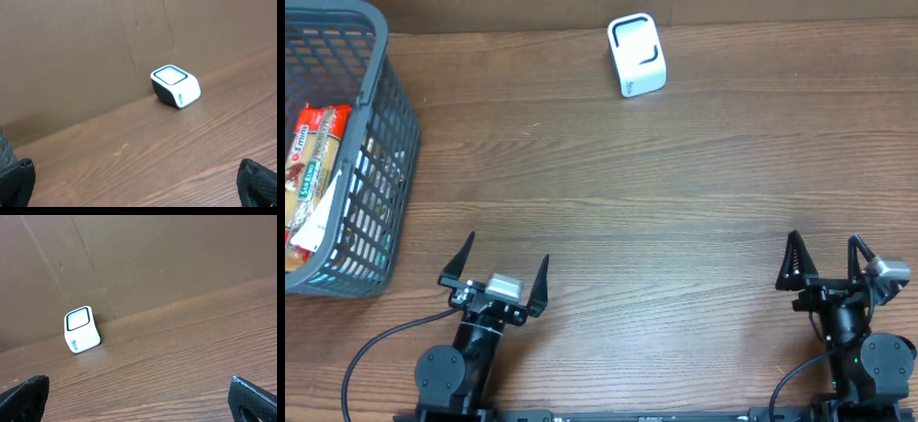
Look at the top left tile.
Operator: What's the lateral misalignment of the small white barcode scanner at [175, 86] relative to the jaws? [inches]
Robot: 4.3 inches right
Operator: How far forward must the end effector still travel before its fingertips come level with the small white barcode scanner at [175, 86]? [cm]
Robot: 39.9 centimeters
